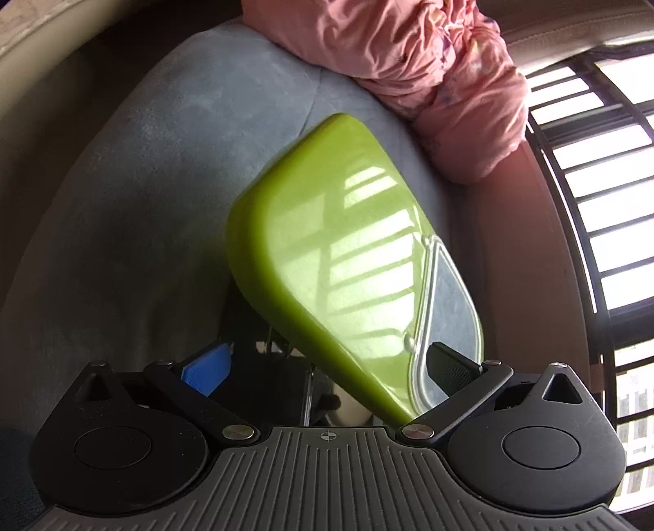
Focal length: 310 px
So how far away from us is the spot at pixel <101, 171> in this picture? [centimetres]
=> 20.4 cm
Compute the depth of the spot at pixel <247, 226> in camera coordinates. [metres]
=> 0.139 m
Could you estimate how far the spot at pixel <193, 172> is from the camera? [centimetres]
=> 27.5 cm
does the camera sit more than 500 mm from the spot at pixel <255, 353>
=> No
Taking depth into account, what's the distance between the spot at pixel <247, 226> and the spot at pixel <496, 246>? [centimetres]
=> 82.5 cm
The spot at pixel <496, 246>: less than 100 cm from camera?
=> Yes
